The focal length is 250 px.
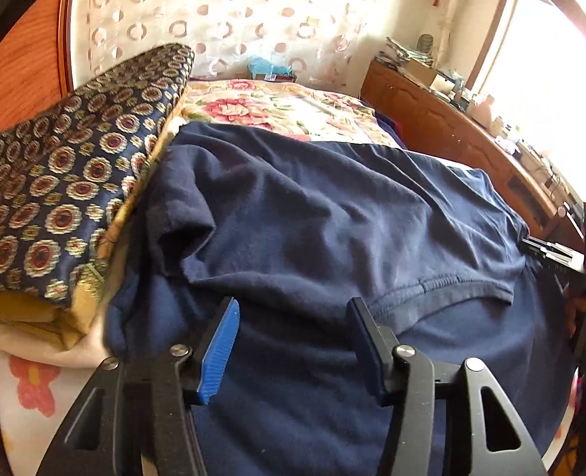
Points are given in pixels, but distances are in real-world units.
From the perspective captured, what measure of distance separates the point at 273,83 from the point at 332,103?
0.34m

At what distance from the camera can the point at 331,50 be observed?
1.50 metres

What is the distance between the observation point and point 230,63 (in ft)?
4.76

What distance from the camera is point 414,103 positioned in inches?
54.05

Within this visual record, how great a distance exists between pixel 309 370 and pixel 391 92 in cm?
201.6

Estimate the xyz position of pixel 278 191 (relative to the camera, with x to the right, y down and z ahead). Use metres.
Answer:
(-0.010, -0.032, 0.165)

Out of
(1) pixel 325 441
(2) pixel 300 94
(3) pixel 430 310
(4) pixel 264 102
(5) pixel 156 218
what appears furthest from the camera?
(2) pixel 300 94

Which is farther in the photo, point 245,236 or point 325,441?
point 245,236

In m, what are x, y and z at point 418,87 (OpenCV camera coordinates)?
(0.860, -1.041, 1.299)

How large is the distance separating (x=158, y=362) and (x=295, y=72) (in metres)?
2.05

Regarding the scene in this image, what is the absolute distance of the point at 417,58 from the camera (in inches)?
52.04

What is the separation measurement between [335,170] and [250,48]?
183.0 centimetres

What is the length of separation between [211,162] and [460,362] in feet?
0.73

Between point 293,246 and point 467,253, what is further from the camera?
point 467,253

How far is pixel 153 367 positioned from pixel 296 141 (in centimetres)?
19.9

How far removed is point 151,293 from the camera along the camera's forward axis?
10.6 centimetres

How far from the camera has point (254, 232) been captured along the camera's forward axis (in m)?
0.15

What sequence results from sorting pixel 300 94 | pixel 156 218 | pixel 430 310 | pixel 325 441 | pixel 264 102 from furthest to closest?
pixel 300 94, pixel 264 102, pixel 430 310, pixel 156 218, pixel 325 441

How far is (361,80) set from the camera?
1.79m

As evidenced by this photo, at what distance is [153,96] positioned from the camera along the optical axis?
0.422 feet

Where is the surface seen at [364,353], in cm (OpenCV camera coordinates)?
(2.7, 4.4, 8.4)

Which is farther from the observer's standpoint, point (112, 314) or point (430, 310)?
point (430, 310)

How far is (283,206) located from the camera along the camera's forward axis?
6.52 inches
